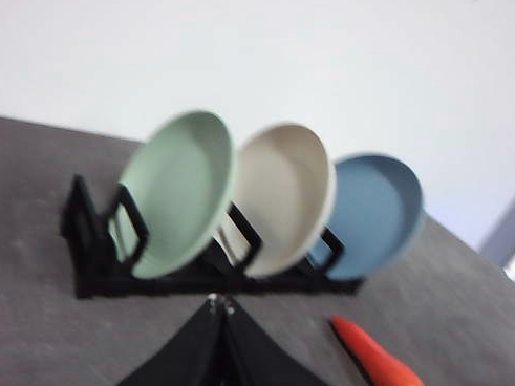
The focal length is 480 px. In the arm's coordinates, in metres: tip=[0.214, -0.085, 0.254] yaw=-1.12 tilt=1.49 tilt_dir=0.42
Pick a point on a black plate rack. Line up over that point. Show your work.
Black plate rack: pixel (92, 251)
Where the gripper would land: below the picture
Offset right in the picture ≈ -0.063 m
Offset up in the picture ≈ 0.287 m
Picture right, in the arm's axes = (cos(yaw), sin(yaw)) = (cos(-1.12), sin(-1.12)) = (0.436, -0.900)
Picture up, in the arm's axes = (-sin(yaw), cos(yaw)) = (0.900, 0.436)
Move = offset right × picture right + offset up × picture up = -0.063 × (0.436, -0.900) + 0.287 × (0.900, 0.436) = (0.231, 0.182) m
New position = tip + move = (0.214, -0.085) + (0.231, 0.182) = (0.445, 0.097) m
Length of the move = √(0.231² + 0.182²) = 0.294 m
Already lined up (within 0.02 m)? 0.294 ≥ 0.02, so no
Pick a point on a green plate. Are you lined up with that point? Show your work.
Green plate: pixel (176, 194)
Where the gripper would land: below the picture
Offset right in the picture ≈ -0.001 m
Offset up in the picture ≈ 0.396 m
Picture right, in the arm's axes = (cos(yaw), sin(yaw)) = (cos(-1.12), sin(-1.12)) = (0.436, -0.900)
Picture up, in the arm's axes = (-sin(yaw), cos(yaw)) = (0.900, 0.436)
Move = offset right × picture right + offset up × picture up = -0.001 × (0.436, -0.900) + 0.396 × (0.900, 0.436) = (0.356, 0.174) m
New position = tip + move = (0.214, -0.085) + (0.356, 0.174) = (0.570, 0.089) m
Length of the move = √(0.356² + 0.174²) = 0.396 m
Lined up (within 0.02 m)? 0.396 ≥ 0.02, so no
